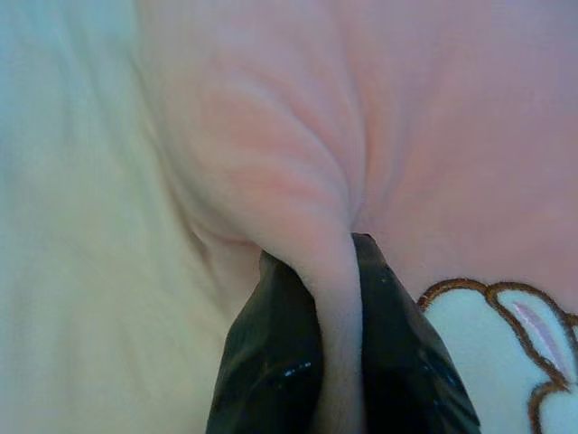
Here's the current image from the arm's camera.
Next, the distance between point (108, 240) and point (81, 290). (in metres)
0.025 metres
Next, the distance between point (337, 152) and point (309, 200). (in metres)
0.028 metres
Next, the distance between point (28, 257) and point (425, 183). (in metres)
0.181 metres
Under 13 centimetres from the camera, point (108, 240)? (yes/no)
No
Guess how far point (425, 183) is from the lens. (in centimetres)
10.7 centimetres
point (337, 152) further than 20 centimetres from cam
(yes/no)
No
